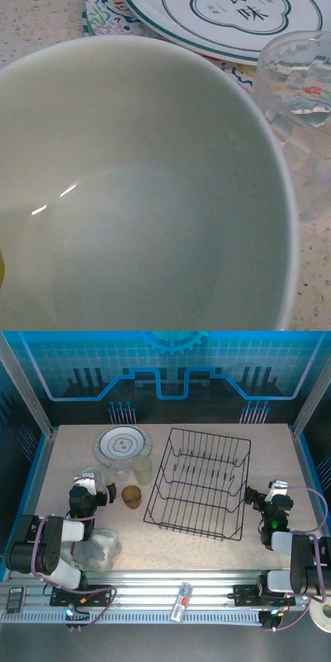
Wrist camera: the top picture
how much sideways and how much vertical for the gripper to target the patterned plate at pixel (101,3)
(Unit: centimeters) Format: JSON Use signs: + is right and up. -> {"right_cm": -6.6, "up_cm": 2.6}
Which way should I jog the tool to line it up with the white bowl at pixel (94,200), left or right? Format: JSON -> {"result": "left"}
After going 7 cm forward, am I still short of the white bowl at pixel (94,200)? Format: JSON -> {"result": false}
